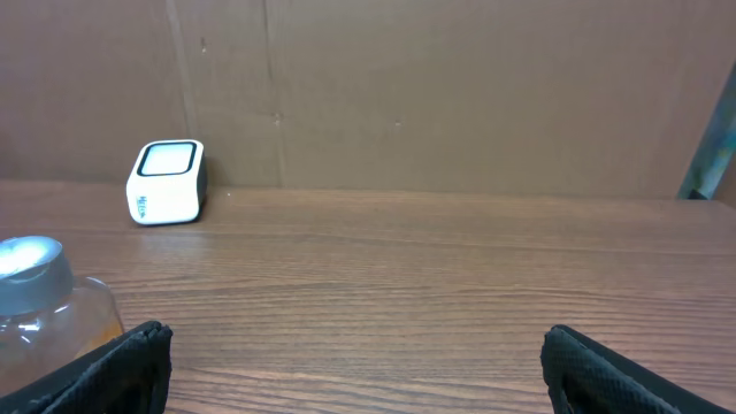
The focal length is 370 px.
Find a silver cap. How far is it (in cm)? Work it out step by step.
Position in the image: (37, 277)
Edges: (36, 236), (36, 311)
Apparent size = 311 - 236 = 75 px
Physical size ≈ 3.5 cm
Depth = focal length · physical size / apparent size = 370 · 3.5 / 75 = 17.3 cm
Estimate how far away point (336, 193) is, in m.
0.62
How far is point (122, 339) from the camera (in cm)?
7.6
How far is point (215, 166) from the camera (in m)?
0.64
